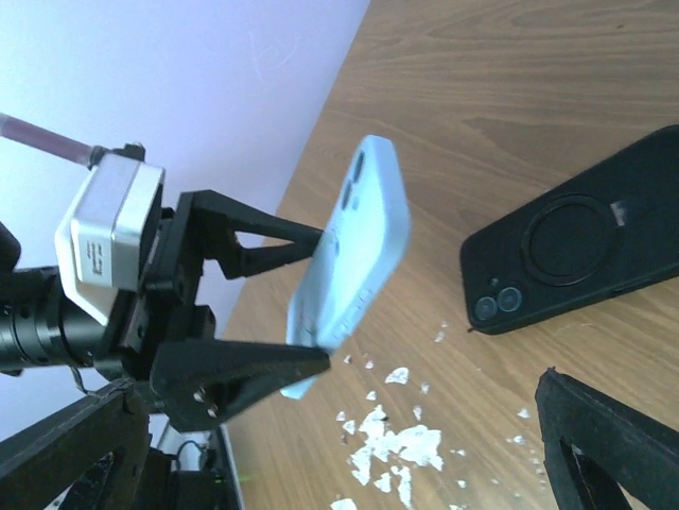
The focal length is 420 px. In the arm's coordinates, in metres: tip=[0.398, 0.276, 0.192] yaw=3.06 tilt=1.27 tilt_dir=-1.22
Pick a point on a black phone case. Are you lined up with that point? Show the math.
Black phone case: pixel (597, 239)
Going straight down, the gripper lands at: (668, 461)
Offset right in the image ~ 0.015 m, ignoring height (the point only appears left of the landing spot because of the viewpoint)
Offset up in the image ~ 0.107 m
Image right, in the arm's axes = (cos(yaw), sin(yaw)) = (cos(3.06), sin(3.06)) = (-0.997, 0.082)
Image up, in the arm's axes = (-sin(yaw), cos(yaw)) = (-0.082, -0.997)
Move = offset right * image right + offset up * image up = 0.015 * (-0.997, 0.082) + 0.107 * (-0.082, -0.997) = (-0.024, -0.105) m
Goal = tip + move = (0.398, 0.276) + (-0.024, -0.105) = (0.374, 0.171) m
Length of the move = sqrt((-0.024)**2 + (-0.105)**2) = 0.108 m
Lined up (within 0.02 m)? 0.108 >= 0.02, so no
